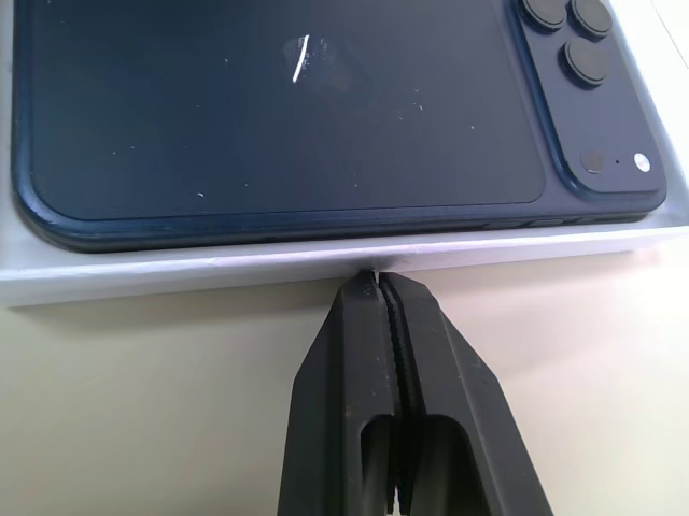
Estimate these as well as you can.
| 3D dist the surface at (197, 174) to the shallow white rectangular cardboard tray at (216, 272) (centimetres) | 2 |
| estimated 3D distance, the surface at (399, 73) to the surface at (405, 176) (centimetres) | 3 |
| estimated 3D distance, the surface at (286, 112) to the surface at (354, 381) (centimetres) | 6 |
| depth gap the surface at (399, 73) vs the surface at (354, 381) (centimetres) | 4 |
| Euclidean the surface at (194, 194)–the surface at (421, 55) (centimetres) | 7 |
